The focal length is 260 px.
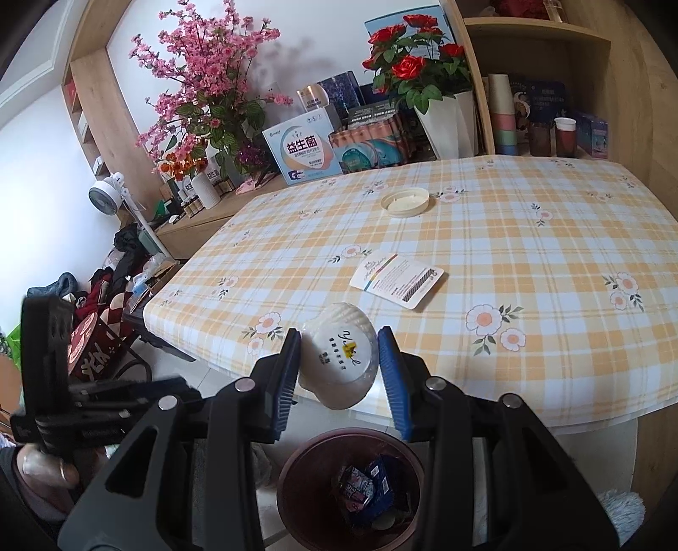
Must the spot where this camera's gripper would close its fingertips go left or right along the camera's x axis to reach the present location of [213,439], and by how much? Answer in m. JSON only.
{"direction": "left", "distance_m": 0.034}

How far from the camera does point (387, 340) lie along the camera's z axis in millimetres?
109

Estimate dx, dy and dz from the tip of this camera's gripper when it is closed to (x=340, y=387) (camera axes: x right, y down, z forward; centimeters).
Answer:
(-0.1, 1.6, -1.9)

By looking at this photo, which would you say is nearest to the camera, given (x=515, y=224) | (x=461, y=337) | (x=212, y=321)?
(x=461, y=337)

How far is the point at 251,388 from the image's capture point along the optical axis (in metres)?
0.074

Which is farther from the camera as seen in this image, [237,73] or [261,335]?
[237,73]

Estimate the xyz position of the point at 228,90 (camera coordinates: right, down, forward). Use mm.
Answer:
(-473, -767, 834)

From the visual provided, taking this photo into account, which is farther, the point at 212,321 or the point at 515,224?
the point at 212,321

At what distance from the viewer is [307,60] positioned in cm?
80.1

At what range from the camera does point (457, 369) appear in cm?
20.5

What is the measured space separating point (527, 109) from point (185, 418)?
3.044 feet

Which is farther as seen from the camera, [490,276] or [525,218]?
[525,218]

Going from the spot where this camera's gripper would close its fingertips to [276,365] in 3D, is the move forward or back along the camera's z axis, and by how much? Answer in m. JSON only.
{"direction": "back", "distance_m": 0.039}

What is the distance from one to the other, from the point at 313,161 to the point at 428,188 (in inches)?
19.14

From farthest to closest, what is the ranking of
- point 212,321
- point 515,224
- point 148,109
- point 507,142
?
point 148,109 > point 507,142 > point 212,321 > point 515,224

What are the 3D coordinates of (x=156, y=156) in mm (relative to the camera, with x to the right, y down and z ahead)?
(-756, -474, 803)

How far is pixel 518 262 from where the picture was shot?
26.4 cm

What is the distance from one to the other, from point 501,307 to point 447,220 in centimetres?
18.7

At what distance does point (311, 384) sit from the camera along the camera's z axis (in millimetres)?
111

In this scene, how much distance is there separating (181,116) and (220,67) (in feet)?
1.026

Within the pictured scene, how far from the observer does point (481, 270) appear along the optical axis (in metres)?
0.280

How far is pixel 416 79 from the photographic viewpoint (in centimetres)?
46.4

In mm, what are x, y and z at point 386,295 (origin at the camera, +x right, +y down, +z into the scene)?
(52, 26, 290)

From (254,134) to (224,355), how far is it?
3.656 ft

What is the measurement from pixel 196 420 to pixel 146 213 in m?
2.118

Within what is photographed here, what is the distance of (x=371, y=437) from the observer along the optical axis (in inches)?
15.00

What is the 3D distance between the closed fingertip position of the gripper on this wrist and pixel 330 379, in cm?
2.3
